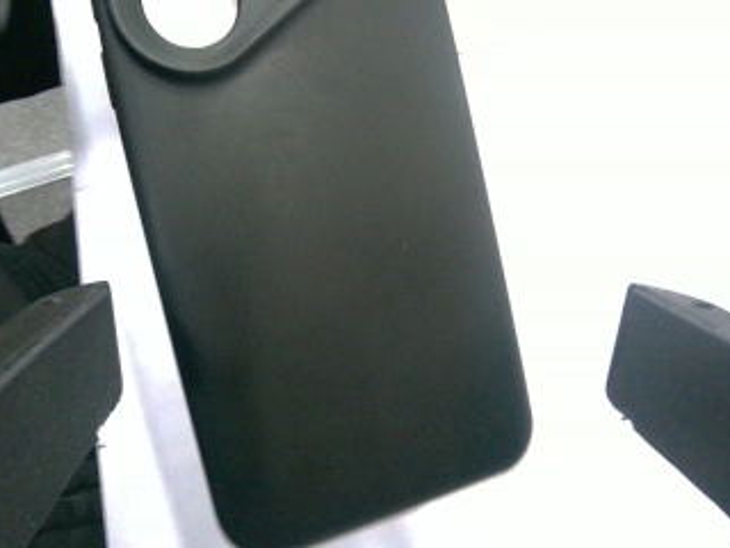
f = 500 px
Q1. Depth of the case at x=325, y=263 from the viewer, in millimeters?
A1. Approx. 101 millimeters.

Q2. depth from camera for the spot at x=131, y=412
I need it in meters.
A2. Approx. 0.198 meters.

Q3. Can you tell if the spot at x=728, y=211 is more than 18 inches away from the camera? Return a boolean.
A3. False

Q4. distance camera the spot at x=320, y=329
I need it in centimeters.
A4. Approx. 10.1 centimeters.

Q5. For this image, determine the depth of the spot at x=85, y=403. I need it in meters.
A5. Approx. 0.075 meters.

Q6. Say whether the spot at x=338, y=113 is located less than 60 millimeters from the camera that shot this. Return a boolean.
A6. False

